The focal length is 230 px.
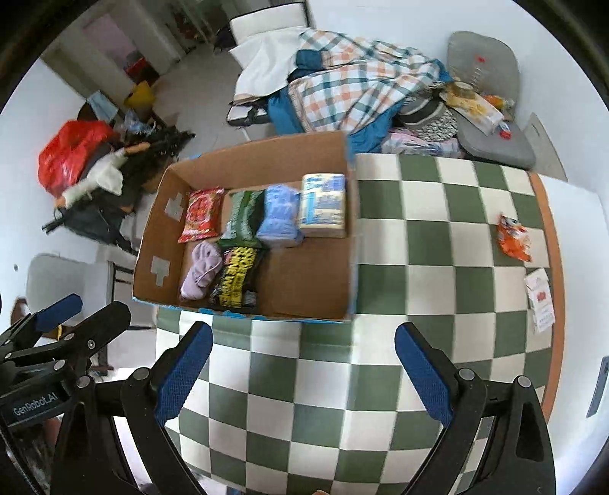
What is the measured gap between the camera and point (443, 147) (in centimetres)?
77.3

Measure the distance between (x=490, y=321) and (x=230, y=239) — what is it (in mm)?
452

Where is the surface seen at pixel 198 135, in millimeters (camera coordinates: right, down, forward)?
(-889, -1051, 1681)

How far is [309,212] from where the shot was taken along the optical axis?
1.099 ft

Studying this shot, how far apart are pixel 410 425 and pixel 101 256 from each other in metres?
2.486

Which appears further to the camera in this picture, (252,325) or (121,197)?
(121,197)

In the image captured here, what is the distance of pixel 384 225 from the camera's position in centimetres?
36.1

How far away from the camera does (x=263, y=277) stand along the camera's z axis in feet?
1.243

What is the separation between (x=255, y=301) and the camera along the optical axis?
1.158 feet

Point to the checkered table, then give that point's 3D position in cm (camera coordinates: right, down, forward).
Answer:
[419, 267], at (18.0, 1.3, 33.2)

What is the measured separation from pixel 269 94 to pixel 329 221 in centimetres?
84.3

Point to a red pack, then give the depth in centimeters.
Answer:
(201, 214), 41.1 centimeters

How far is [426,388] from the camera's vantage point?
7.1 cm

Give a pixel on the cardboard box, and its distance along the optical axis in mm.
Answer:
(298, 279), 364 mm

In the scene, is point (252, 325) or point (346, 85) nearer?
point (252, 325)

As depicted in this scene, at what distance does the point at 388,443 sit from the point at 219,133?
2.036 metres

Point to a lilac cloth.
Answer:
(200, 269)

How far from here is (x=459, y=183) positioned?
34.5 centimetres

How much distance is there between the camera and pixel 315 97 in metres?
0.755

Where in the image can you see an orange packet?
[514,238]

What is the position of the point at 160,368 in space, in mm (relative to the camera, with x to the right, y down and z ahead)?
(-52, 41, 68)

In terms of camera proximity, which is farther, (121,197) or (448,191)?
(121,197)
